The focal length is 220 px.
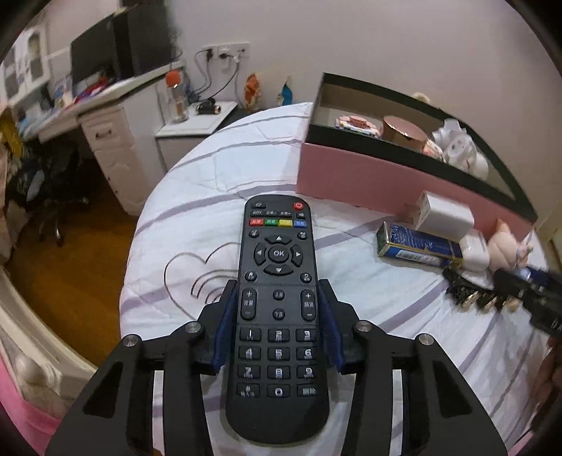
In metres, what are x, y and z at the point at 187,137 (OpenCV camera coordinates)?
(-0.383, -0.406, 0.821)

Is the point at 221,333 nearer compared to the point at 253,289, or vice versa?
the point at 221,333

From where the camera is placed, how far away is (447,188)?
12.6 cm

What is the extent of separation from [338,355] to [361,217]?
0.113 meters

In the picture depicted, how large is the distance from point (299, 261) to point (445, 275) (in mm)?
118

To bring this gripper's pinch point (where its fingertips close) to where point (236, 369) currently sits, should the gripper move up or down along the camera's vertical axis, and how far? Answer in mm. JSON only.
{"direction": "down", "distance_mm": 28}

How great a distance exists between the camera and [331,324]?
82 mm

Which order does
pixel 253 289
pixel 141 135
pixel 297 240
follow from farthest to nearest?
pixel 141 135 > pixel 297 240 > pixel 253 289

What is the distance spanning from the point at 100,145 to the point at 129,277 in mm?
976

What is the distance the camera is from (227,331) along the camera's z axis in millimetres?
85

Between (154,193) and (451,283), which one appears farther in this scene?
(154,193)

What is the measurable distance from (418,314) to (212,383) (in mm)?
126

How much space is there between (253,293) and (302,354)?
0.040 m

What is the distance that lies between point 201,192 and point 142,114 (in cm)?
86.3

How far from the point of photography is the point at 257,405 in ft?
0.232

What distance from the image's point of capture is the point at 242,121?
26.0 cm

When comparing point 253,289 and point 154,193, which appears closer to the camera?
point 253,289

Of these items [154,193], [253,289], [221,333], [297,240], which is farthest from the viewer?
[154,193]

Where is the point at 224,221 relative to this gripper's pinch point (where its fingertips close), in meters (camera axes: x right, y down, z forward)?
(-0.035, -0.041, 0.015)

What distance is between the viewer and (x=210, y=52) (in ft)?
2.613

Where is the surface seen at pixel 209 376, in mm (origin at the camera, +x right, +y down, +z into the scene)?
(-33, 72, 86)

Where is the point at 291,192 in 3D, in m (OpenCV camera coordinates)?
(0.012, -0.030, 0.167)

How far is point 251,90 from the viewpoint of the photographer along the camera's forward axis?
877mm

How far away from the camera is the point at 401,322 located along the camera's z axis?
105mm

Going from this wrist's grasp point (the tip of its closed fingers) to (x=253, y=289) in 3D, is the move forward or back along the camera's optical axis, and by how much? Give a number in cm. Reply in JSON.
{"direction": "back", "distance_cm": 2.2}

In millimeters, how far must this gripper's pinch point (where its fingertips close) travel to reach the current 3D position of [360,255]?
59

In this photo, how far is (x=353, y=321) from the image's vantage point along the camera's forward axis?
8.1 centimetres
